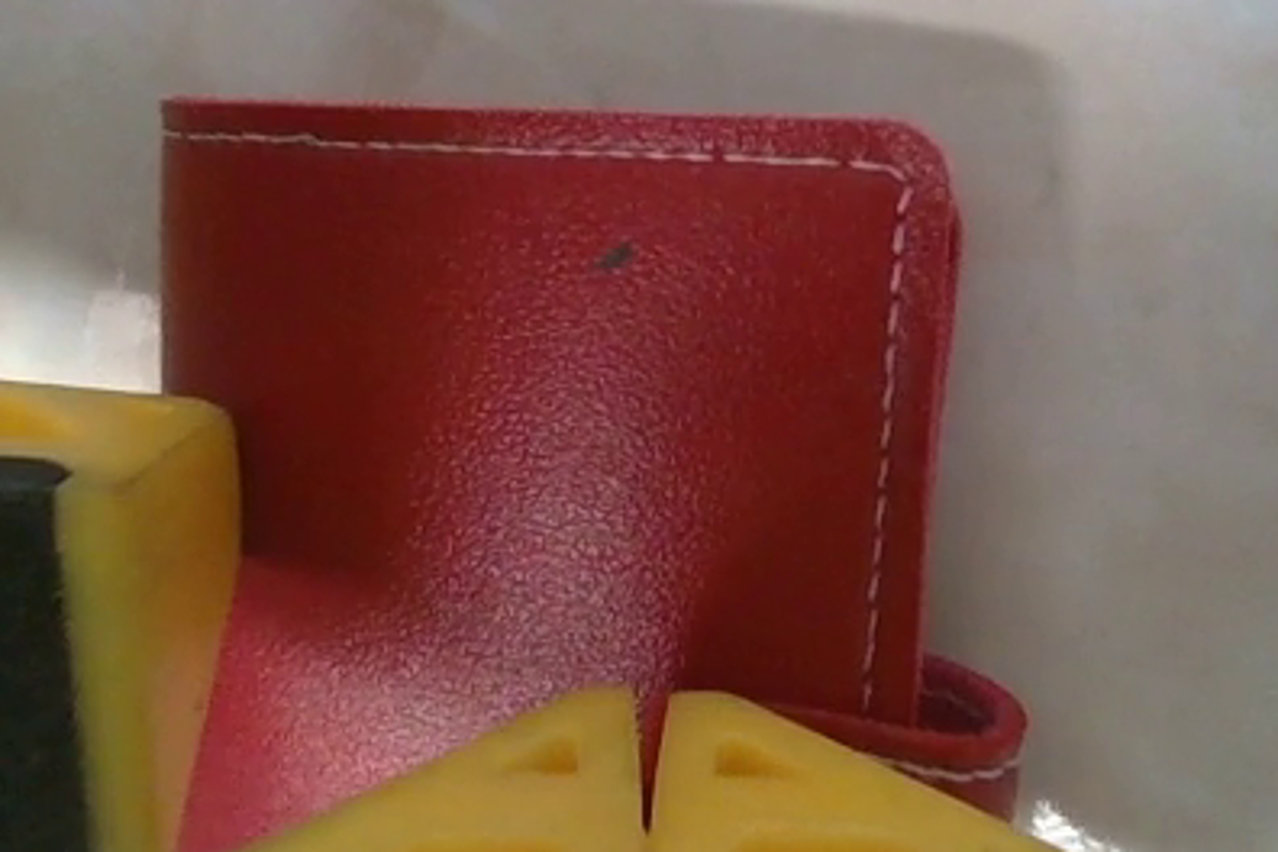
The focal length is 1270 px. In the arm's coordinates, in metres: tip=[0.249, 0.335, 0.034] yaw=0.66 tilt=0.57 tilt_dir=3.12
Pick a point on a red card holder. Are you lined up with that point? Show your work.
Red card holder: pixel (576, 382)
Going straight down, the gripper lands at: (768, 648)
Offset right in the picture ~ -0.010 m
Offset up in the picture ~ 0.027 m
Picture right, in the arm's axes = (cos(yaw), sin(yaw)) = (cos(0.66), sin(0.66)) = (0.790, 0.613)
Picture up, in the arm's axes = (-sin(yaw), cos(yaw)) = (-0.613, 0.790)
Move = offset right * picture right + offset up * picture up = -0.010 * (0.790, 0.613) + 0.027 * (-0.613, 0.790) = (-0.024, 0.015) m
Target = tip + move = (0.249, 0.335) + (-0.024, 0.015) = (0.225, 0.350) m
Length of the move = sqrt((-0.024)**2 + 0.015**2) = 0.028 m
Lined up (within 0.02 m)? 0.028 >= 0.02, so no
